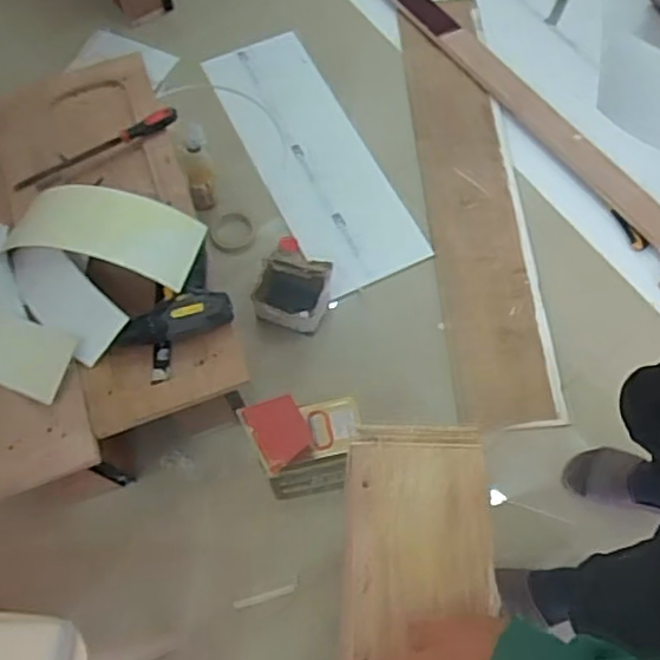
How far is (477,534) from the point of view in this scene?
1.910ft

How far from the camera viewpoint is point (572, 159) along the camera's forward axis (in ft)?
4.960

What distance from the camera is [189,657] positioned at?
107.5cm

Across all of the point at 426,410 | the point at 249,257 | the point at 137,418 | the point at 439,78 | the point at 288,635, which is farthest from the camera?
the point at 439,78

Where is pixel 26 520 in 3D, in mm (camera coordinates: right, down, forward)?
(-516, 323, 1169)

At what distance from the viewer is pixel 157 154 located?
1.224 meters

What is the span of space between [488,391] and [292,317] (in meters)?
0.403

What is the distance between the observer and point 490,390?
130.9 cm

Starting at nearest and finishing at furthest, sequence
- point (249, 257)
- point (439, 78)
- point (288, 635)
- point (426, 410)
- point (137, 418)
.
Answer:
point (137, 418), point (288, 635), point (426, 410), point (249, 257), point (439, 78)

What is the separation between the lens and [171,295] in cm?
104.0

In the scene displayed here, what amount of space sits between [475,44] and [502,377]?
2.806 ft

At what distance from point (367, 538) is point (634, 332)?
94.3 centimetres

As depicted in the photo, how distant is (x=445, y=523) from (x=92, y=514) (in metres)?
0.829

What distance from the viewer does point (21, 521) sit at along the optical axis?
3.826 ft

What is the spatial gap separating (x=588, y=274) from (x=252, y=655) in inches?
37.94

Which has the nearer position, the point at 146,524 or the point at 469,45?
the point at 146,524

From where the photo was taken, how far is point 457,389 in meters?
1.310

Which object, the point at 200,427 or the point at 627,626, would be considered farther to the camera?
the point at 200,427

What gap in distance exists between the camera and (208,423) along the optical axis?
4.016 feet

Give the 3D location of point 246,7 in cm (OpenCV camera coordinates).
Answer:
(-21.5, -82.8, 177.1)

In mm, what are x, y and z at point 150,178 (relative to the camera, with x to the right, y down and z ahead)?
(-322, -271, 1237)

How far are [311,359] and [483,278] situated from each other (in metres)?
0.395

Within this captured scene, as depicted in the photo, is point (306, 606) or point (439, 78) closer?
point (306, 606)
